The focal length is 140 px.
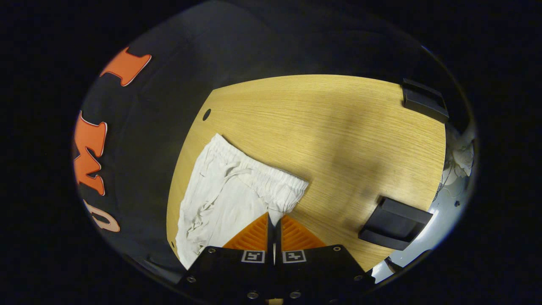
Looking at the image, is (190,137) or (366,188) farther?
(190,137)

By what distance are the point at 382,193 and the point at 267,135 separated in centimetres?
19.2

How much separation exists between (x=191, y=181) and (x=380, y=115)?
448 mm

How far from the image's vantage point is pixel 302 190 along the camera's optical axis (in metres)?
0.152

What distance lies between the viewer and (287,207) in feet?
0.489

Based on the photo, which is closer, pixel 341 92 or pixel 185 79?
pixel 341 92

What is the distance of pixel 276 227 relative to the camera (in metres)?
0.113

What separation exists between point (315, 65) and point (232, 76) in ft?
1.341

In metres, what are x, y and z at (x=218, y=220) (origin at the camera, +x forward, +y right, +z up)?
(0.218, -0.103, -0.141)

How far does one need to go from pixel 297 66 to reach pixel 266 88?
1.362 feet

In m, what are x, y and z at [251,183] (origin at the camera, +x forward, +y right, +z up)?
(0.200, -0.031, -0.047)

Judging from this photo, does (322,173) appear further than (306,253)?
Yes

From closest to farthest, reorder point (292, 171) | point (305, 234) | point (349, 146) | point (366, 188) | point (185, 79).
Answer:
point (305, 234) → point (366, 188) → point (349, 146) → point (292, 171) → point (185, 79)

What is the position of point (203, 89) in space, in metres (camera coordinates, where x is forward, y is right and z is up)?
(0.473, -0.302, 0.330)

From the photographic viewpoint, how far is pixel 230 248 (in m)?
0.073

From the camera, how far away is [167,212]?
51.4cm

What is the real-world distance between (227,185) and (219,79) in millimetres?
566

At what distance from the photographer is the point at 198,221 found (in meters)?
0.250

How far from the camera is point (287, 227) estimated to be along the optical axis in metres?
0.109

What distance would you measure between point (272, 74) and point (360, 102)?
0.593 metres

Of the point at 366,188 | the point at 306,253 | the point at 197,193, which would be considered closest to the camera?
the point at 306,253

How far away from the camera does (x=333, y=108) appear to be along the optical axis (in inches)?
6.55

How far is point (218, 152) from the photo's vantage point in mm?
282
